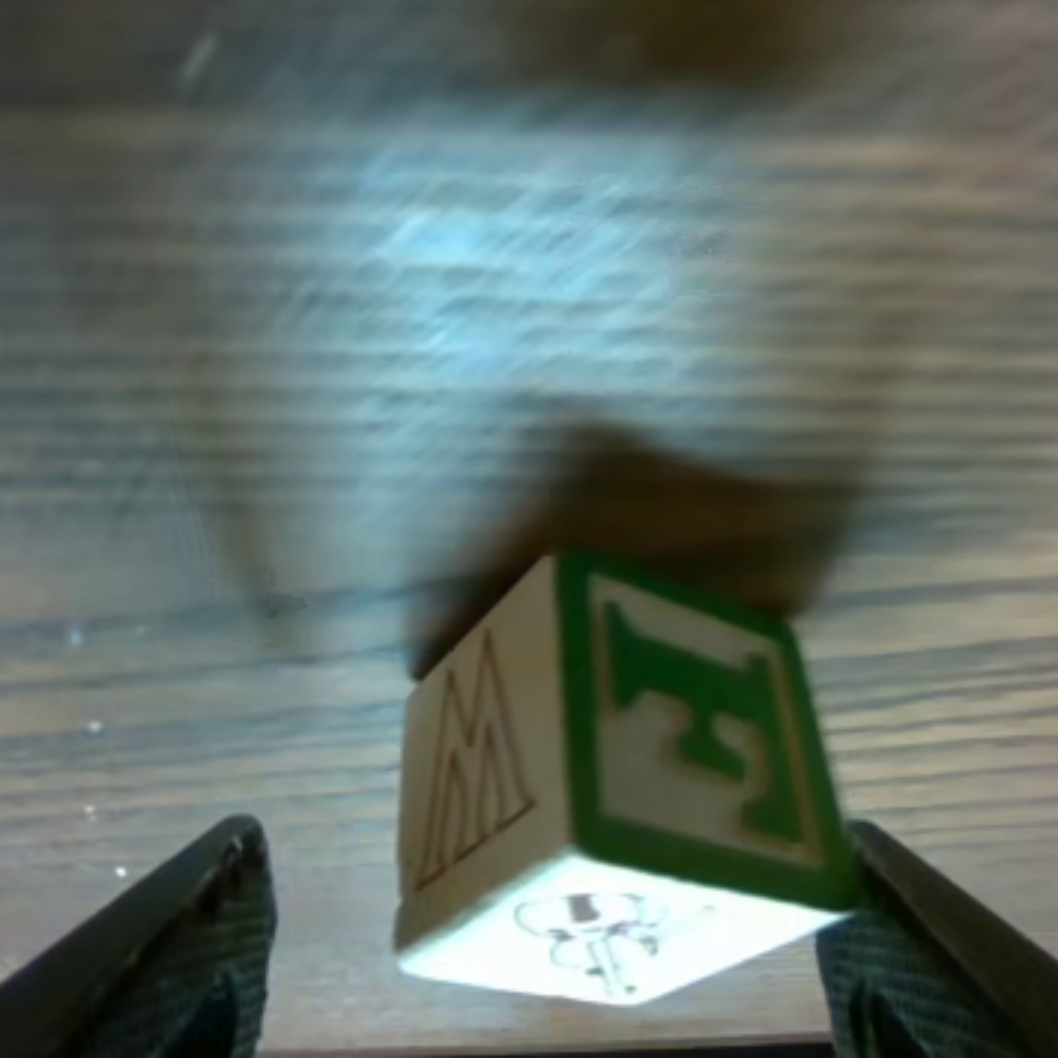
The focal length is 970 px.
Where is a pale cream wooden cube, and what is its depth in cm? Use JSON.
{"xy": [620, 823], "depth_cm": 7.4}
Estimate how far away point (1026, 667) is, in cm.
10.9
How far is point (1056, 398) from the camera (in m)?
0.077
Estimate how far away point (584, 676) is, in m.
0.081
